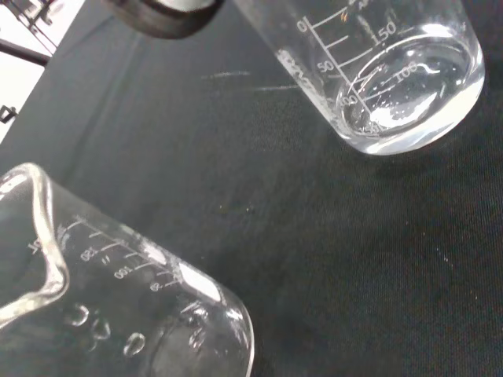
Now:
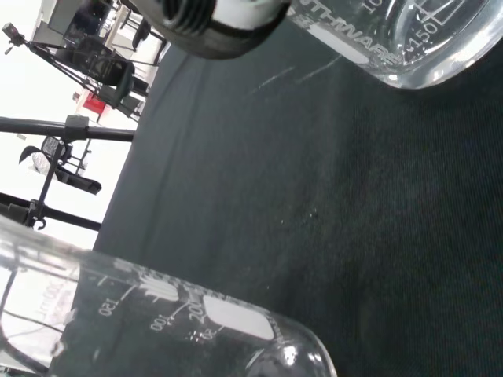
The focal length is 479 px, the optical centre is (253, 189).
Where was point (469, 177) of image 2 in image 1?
[371, 219]
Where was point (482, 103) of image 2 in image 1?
[389, 171]
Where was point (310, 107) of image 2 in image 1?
[260, 118]
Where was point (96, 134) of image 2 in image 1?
[6, 49]
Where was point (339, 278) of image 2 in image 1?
[265, 264]
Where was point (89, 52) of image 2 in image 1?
out of view
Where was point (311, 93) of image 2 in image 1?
[262, 106]
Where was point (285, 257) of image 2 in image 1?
[221, 237]
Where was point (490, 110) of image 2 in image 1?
[393, 178]
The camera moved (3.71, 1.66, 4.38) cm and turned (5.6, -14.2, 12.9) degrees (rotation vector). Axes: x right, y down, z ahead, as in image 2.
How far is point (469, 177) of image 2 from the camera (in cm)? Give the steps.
Same point in image 1: (371, 219)
Lens distortion: small
With the camera's turn undone = (371, 219) rotated by (-5.6, 14.2, -12.9) degrees = (519, 227)
Parallax in x = 519 - 469 = 50 px
Pixels from centre = 519 - 253 = 266 px
Depth = (focal length * move right - pixels from centre * move ahead) / parallax = (479 * 3.71 - 266 * 4.38) / 50 = (1777.09 - 1165.08) / 50 = 612.01 / 50 = 12.2 cm
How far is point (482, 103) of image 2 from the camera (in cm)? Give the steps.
Same point in image 1: (389, 171)
Lens distortion: small
With the camera's turn undone = (389, 171) rotated by (-5.6, 14.2, -12.9) degrees = (525, 171)
Parallax in y = 171 - 103 = 68 px
Pixels from centre = 171 - 189 = -18 px
Depth = (focal length * move down - pixels from centre * move ahead) / parallax = (479 * 1.66 - (-18) * 4.38) / 68 = (795.14 - (-78.84)) / 68 = 873.98 / 68 = 12.9 cm
